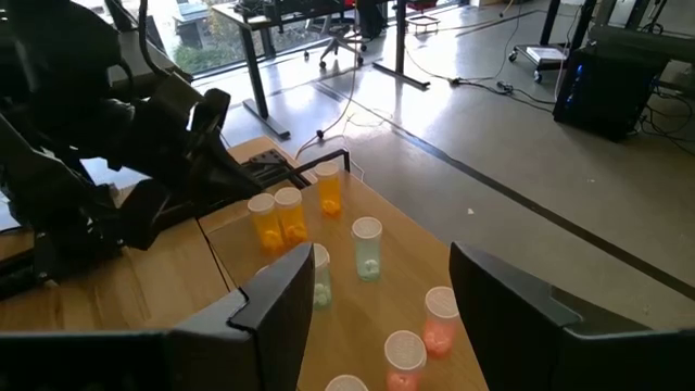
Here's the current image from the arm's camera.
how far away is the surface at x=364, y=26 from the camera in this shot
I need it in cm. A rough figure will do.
356
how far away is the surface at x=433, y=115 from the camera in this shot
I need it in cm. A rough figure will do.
265
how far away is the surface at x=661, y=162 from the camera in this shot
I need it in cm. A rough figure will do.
210
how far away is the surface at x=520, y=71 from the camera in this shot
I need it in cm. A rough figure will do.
321
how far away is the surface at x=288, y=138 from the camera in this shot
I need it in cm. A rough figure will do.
251
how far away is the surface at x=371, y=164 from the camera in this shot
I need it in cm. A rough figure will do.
222
